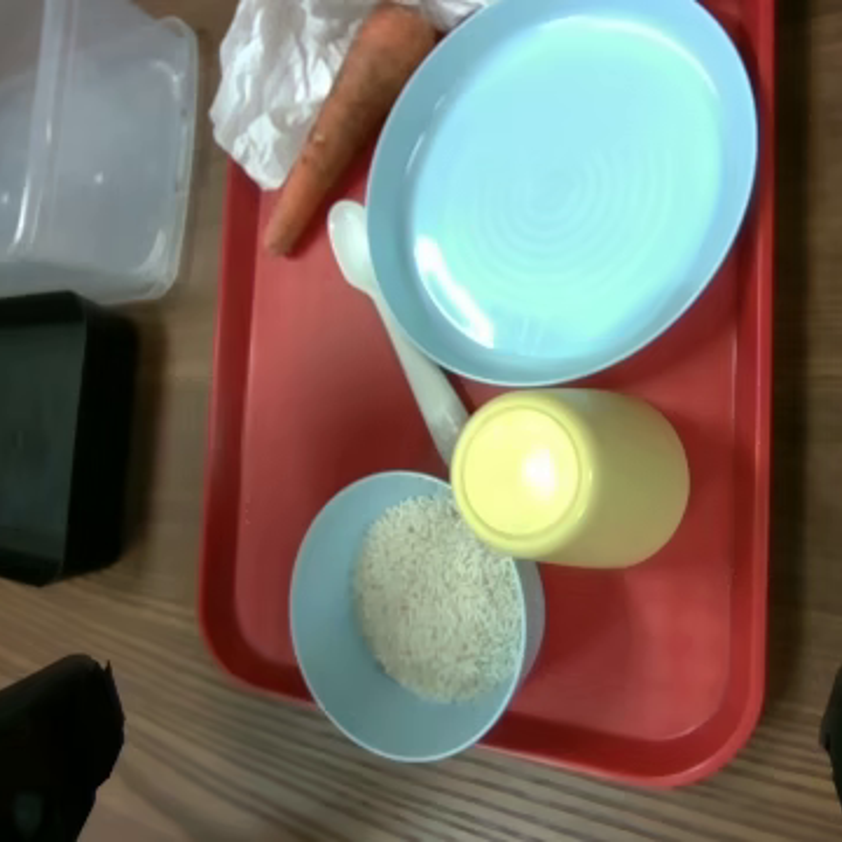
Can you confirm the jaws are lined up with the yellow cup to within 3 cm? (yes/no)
no

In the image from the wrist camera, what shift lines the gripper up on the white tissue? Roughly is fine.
10 cm left, 9 cm up

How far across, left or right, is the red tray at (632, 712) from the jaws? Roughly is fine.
7 cm right

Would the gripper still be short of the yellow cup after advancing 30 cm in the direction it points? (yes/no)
no

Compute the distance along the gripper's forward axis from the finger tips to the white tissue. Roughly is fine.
about 39 cm

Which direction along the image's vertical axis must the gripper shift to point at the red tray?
down

